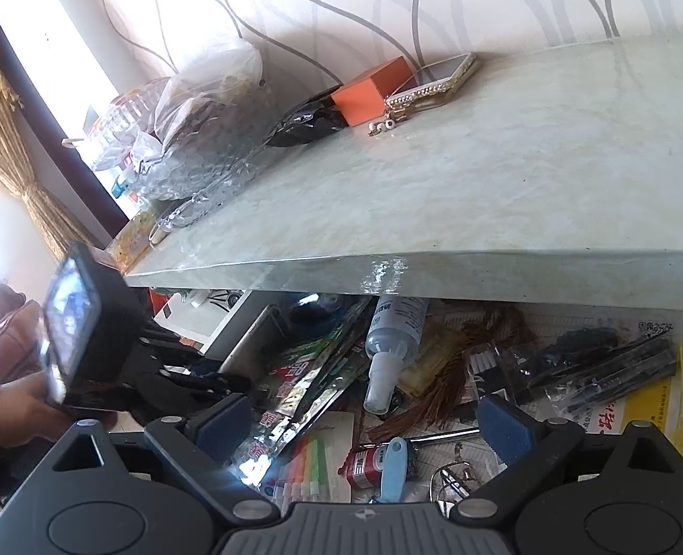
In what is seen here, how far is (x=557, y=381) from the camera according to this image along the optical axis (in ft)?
0.68

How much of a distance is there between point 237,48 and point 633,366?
26.81 inches

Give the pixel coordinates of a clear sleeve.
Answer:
[616,364]

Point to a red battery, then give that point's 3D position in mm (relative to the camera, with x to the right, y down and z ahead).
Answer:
[369,465], at (17, 121, 228)

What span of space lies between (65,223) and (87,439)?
2.52m

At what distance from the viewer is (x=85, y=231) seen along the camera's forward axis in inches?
79.99

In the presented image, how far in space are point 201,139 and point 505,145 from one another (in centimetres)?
42.6

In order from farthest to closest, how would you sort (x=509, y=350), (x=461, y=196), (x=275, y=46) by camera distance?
(x=275, y=46) → (x=509, y=350) → (x=461, y=196)

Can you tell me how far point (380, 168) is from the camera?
28.2 centimetres

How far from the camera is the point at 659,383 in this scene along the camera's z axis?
6.36 inches

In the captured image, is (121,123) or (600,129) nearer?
(600,129)

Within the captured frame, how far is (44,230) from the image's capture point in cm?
188.0

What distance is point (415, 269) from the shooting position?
17.7 cm

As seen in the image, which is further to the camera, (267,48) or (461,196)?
(267,48)

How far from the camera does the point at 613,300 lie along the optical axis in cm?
11.7

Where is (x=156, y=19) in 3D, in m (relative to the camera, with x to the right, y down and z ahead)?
(-0.414, -0.577, 0.640)

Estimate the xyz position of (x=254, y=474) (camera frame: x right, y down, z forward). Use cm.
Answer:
(-6.8, 14.6, 25.7)

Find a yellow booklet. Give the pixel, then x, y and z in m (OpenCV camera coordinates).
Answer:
(668, 405), at (0.183, 0.068, 0.149)

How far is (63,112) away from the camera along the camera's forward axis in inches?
42.09

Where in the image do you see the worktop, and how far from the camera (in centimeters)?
(472,184), 18.9 centimeters

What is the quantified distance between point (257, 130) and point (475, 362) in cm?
46.1

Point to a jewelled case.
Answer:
(441,73)
